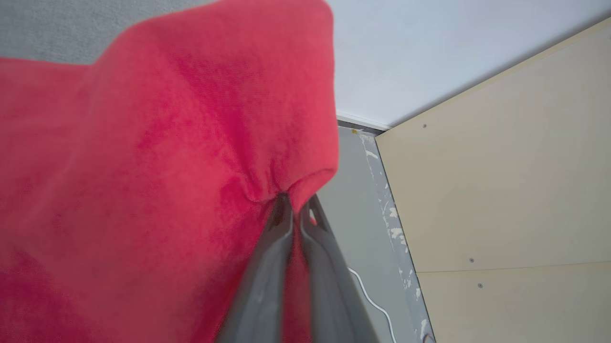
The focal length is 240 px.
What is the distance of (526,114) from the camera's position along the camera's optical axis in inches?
25.39

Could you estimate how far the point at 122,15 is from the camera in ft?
0.572

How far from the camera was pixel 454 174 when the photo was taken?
803 millimetres

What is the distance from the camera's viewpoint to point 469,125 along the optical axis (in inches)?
29.93

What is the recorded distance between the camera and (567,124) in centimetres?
57.6

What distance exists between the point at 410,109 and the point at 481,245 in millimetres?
519

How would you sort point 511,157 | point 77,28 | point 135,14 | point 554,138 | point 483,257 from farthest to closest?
point 483,257 > point 511,157 > point 554,138 > point 135,14 > point 77,28

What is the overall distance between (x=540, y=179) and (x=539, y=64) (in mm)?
319

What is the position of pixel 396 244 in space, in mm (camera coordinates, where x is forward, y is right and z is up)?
(892, 345, -213)

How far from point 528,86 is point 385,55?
444 mm

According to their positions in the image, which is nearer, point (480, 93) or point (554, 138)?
point (554, 138)

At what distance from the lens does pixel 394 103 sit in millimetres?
783

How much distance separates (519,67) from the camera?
650 mm

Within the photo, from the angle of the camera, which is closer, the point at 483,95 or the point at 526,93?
the point at 526,93

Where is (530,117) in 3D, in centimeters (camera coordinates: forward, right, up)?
(63.7, 63.3, 20.1)

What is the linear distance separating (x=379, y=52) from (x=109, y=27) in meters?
0.537

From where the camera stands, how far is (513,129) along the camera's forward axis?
671mm
